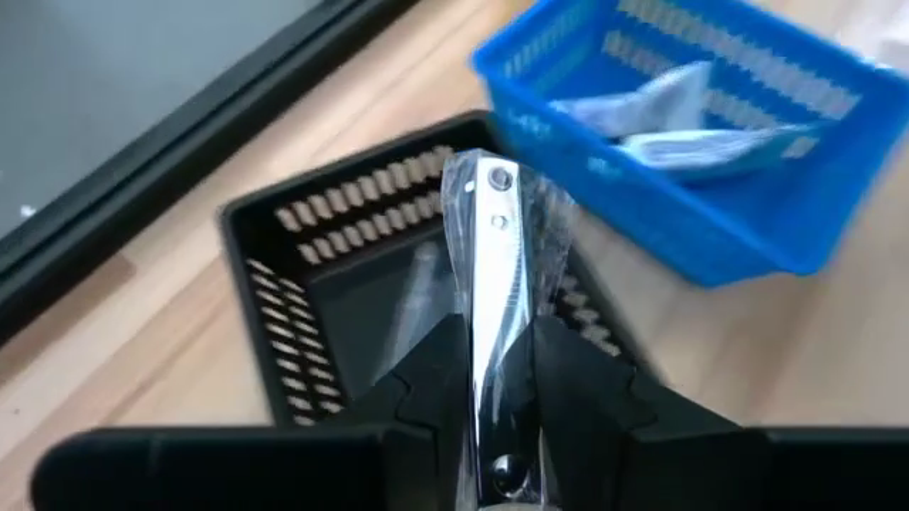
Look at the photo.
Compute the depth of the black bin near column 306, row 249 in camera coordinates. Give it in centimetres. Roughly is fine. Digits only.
20
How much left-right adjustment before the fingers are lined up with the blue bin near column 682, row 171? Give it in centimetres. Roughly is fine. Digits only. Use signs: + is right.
9
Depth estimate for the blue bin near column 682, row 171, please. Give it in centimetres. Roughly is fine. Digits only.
21
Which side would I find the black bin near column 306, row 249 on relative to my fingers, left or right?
left
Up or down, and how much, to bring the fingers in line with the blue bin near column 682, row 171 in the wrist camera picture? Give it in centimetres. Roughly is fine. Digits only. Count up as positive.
2
